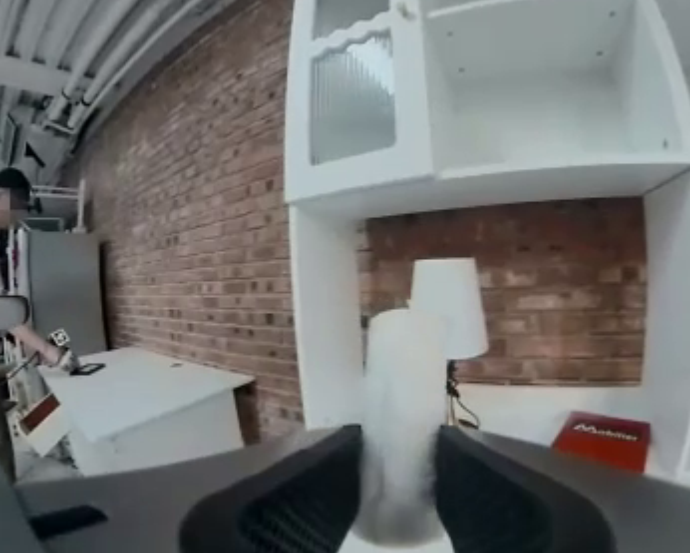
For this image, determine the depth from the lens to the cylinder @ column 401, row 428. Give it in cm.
Around 10 centimeters.
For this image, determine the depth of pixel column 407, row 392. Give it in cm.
Around 10 centimeters.
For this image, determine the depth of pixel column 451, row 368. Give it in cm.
Around 54 centimeters.
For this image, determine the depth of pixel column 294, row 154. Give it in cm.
Around 58 centimeters.
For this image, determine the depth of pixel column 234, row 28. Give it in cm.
Around 123 centimeters.
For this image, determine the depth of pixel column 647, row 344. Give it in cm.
Around 43 centimeters.
